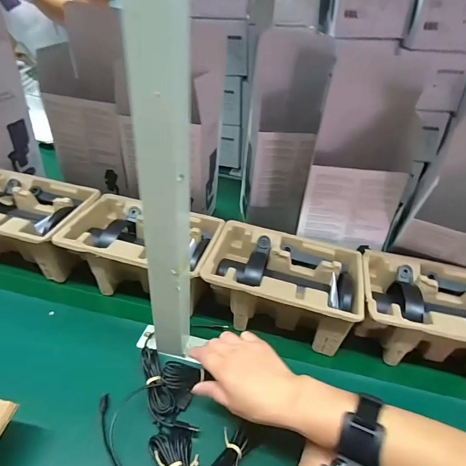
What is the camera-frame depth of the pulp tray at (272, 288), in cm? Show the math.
Edges: (201, 267), (365, 310)
Real span parallel to the image plane ~ 26.8 cm
Span in pixels = sqrt((365 - 201)**2 + (310 - 267)**2) = 170 px
Focal length ~ 340 px
Distance from the camera = focal length * real span / span in pixels = 340 * 26.8 / 170 = 53.6 cm
